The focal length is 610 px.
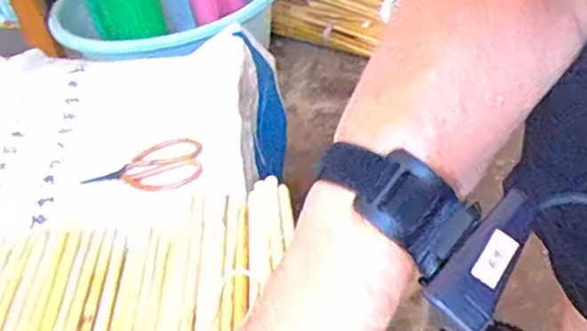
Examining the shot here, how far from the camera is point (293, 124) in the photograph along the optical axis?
45.02 inches

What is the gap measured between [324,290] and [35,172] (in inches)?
17.42

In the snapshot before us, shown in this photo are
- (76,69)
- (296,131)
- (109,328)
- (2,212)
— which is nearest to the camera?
(109,328)

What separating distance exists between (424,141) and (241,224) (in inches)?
10.01

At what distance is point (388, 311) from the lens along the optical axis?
0.883 ft

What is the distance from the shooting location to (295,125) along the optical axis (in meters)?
1.140

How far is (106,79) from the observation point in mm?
733

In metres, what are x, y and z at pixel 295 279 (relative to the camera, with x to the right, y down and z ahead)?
(0.001, 0.052, 0.274)

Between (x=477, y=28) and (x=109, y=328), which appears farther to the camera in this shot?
(x=109, y=328)

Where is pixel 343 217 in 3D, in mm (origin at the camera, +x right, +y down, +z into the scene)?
(23, 23, 272)

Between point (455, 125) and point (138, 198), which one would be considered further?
point (138, 198)

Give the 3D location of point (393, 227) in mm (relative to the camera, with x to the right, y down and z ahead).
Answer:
(44, 27, 269)

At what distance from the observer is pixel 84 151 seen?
63.2 cm

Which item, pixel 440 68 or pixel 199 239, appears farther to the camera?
pixel 199 239

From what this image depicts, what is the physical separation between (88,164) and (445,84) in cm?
45.7

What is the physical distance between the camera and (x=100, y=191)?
0.573 meters

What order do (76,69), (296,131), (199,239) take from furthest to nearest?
1. (296,131)
2. (76,69)
3. (199,239)

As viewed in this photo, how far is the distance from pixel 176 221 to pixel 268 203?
0.275ft

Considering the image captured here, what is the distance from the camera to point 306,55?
4.359 ft

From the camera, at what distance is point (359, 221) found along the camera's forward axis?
270mm

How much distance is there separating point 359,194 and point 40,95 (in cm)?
54.0

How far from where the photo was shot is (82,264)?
1.613 ft

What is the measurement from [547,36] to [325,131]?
0.838 meters
